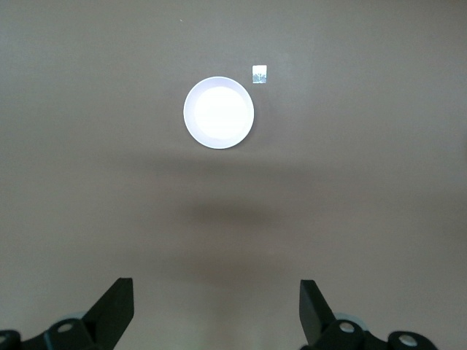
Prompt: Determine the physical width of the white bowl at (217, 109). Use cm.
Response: Around 12.5 cm

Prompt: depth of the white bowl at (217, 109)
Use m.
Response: Around 0.513 m

